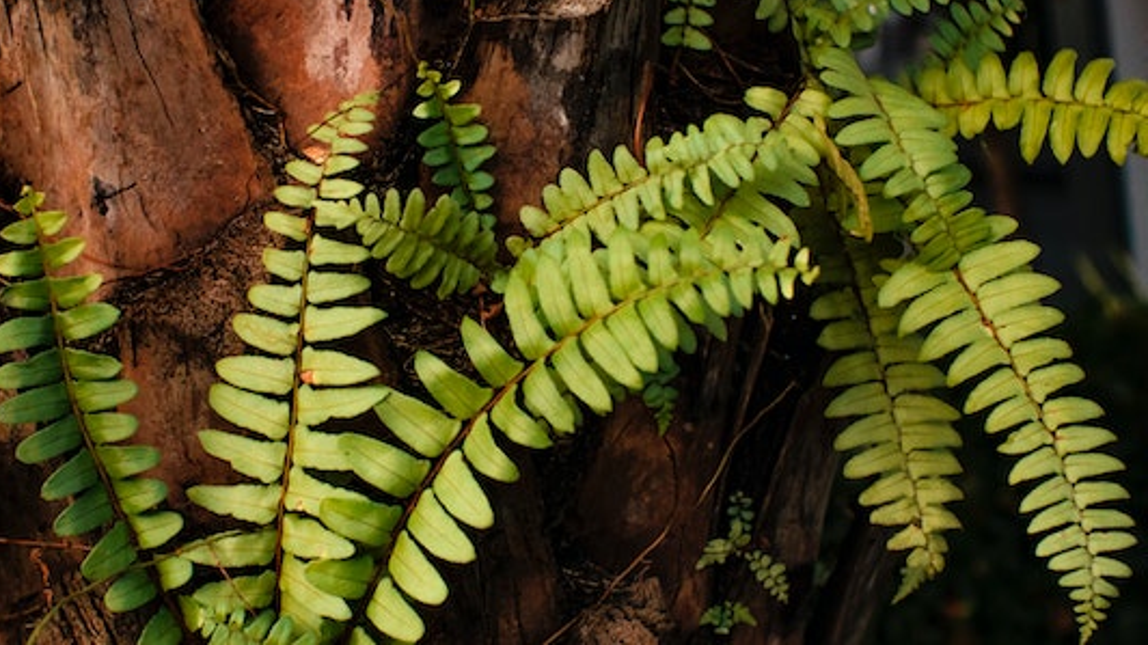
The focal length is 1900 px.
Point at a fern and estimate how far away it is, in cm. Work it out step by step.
Location: (890, 406)
Edges: (842, 238), (928, 579)
Size in pixels = √((928 − 842)² + (579 − 238)²) = 352 px
Real size ≈ 17.0 cm
Depth = focal length × real size / size in pixels = 1900 × 17.0 / 352 = 91.8 cm
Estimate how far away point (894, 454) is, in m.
0.917
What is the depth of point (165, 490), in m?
0.861
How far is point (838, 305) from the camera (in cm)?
93.8
